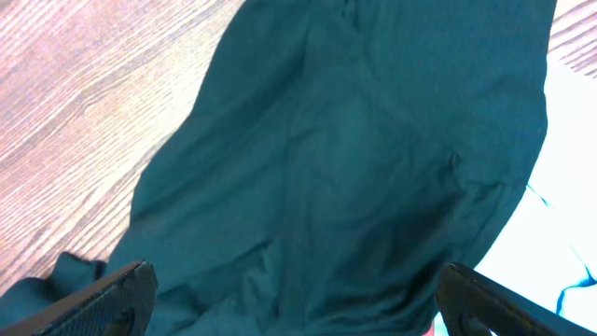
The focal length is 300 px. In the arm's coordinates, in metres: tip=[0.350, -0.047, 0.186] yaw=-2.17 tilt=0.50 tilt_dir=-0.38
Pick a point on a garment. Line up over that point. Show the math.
Garment: pixel (334, 178)
Where the gripper would land: (321, 216)
Offset right in the image ≈ 0.012 m
Offset up in the image ≈ 0.035 m
Image right, in the arm's axes = (cos(yaw), sin(yaw)) = (cos(-2.17), sin(-2.17)) = (-0.564, -0.826)
Image up, in the arm's axes = (-sin(yaw), cos(yaw)) = (0.826, -0.564)
Move = offset right × image right + offset up × image up = 0.012 × (-0.564, -0.826) + 0.035 × (0.826, -0.564) = (0.022, -0.030) m
New position = tip + move = (0.350, -0.047) + (0.022, -0.030) = (0.372, -0.077) m
Length of the move = √(0.022² + (-0.030)²) = 0.037 m
Lined up before the move (within 0.02 m)? 0.037 ≥ 0.02, so no
